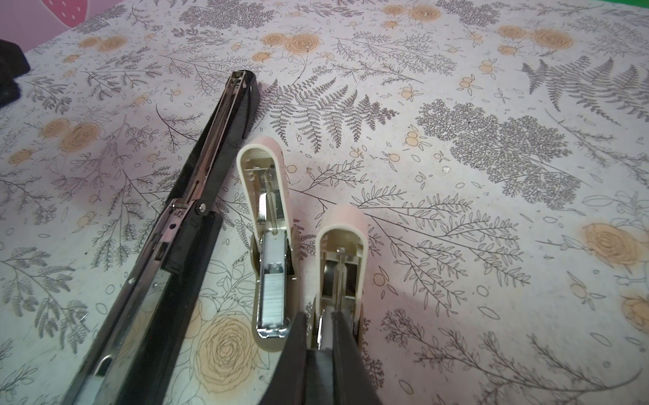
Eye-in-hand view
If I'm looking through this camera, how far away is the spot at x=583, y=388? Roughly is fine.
5in

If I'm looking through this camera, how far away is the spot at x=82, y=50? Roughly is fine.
13in

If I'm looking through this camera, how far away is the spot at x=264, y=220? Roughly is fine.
5in

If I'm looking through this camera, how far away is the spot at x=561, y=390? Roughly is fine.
5in

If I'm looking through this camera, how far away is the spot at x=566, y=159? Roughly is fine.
7in

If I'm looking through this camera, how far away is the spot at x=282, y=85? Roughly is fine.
10in

